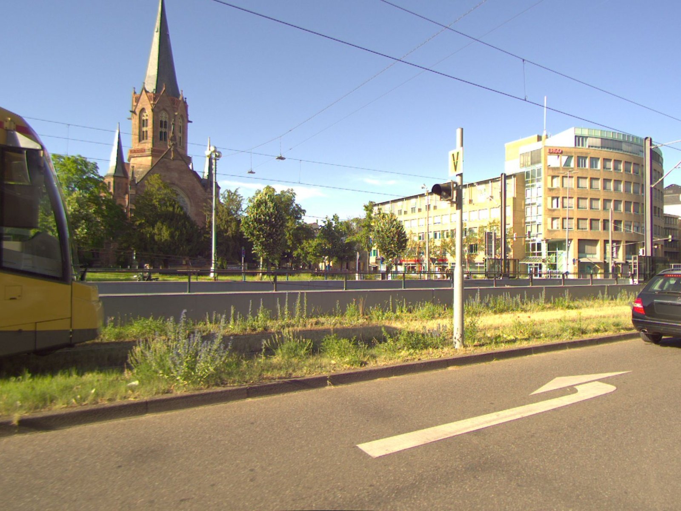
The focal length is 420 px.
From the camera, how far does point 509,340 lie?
7.40 meters

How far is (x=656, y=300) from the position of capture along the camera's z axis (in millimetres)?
7782

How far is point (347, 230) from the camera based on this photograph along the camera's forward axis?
77081mm

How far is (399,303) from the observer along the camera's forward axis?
11.9 metres

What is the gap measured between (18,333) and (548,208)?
264 ft

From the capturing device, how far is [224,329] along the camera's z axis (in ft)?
26.4

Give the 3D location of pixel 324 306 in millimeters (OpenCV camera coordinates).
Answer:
(-419, 1228, 10567)

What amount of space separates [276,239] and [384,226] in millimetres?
12390

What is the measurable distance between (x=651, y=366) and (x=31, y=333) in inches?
329

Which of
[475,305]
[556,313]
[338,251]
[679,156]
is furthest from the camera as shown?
[338,251]

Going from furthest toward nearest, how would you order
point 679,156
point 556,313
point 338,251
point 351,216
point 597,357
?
point 338,251 → point 351,216 → point 679,156 → point 556,313 → point 597,357

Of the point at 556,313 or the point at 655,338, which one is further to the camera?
the point at 556,313

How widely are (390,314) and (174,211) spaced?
60706 mm

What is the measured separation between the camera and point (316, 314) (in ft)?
33.8

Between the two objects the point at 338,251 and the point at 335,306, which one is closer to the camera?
the point at 335,306

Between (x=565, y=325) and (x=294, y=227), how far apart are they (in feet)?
211

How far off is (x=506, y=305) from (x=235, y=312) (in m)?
8.48

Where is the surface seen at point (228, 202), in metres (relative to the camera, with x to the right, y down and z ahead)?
(-19.09, -8.77, 71.02)

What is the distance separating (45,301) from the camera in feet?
16.6

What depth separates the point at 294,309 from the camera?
30.1 ft

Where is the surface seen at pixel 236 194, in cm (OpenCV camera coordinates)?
(-1769, -1001, 7093)

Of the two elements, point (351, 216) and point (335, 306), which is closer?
point (335, 306)

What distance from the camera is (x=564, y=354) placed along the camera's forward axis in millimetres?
7005
